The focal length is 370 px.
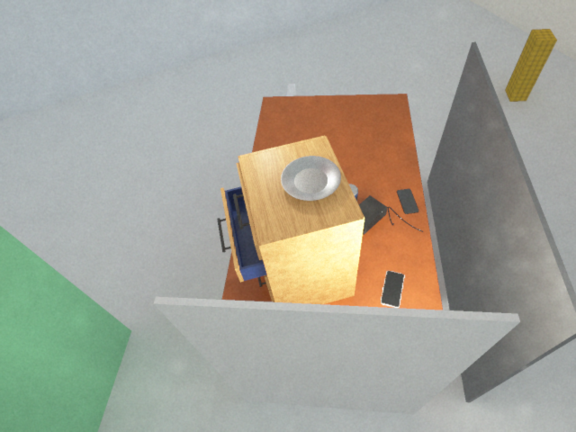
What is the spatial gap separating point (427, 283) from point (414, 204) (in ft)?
1.310

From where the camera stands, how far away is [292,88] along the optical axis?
2.572 m

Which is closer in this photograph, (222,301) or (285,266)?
(222,301)

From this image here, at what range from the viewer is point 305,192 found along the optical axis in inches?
44.94

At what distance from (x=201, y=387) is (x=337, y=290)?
3.918 feet

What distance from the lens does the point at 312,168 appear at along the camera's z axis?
119.7 centimetres

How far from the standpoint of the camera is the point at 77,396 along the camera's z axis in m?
1.848

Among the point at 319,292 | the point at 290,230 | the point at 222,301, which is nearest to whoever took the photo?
the point at 222,301

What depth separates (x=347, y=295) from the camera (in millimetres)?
1474

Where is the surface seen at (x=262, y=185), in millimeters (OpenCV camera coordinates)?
(-82, -96, 1178)

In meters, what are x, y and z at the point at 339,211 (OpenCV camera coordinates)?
(0.153, -0.012, 1.090)

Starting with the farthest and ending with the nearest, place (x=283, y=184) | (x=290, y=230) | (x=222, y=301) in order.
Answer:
(x=283, y=184) → (x=290, y=230) → (x=222, y=301)

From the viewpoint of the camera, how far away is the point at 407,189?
1779mm

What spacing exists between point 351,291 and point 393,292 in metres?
0.176

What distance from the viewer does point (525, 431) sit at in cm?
184.5

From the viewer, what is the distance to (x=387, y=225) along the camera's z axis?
167.7cm

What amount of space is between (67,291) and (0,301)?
0.362 meters

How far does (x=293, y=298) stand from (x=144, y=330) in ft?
4.596

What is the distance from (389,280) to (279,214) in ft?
2.144

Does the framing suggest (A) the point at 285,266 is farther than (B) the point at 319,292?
No

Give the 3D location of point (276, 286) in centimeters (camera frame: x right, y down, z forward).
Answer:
(-3.8, 24.1, 126.4)

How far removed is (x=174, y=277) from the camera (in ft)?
8.339
